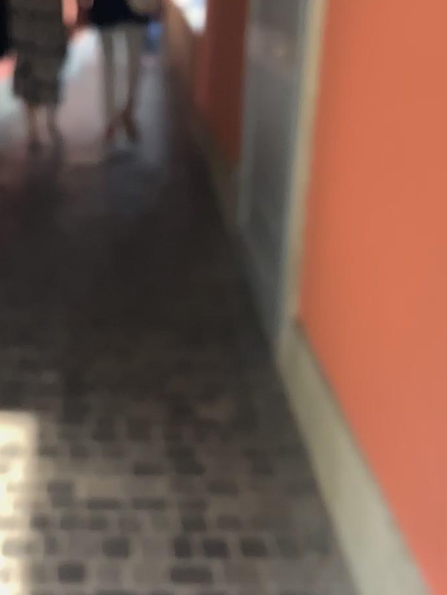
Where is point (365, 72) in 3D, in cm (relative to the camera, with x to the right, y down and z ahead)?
(35, -55, 266)

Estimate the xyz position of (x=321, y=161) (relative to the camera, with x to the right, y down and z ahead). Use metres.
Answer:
(0.28, -0.40, 3.17)

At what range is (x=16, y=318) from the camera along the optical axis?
383 cm

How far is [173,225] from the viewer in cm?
499

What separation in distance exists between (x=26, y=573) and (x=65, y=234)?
8.37 feet

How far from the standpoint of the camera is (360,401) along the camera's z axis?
2.63 metres

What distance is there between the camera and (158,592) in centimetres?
238

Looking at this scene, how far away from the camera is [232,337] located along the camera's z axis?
12.5 ft

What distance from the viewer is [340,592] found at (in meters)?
2.43

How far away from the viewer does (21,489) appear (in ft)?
9.00

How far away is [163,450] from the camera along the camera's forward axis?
300 cm

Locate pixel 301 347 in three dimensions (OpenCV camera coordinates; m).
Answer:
(0.24, 0.15, 3.33)

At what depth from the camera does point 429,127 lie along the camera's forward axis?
2124 mm
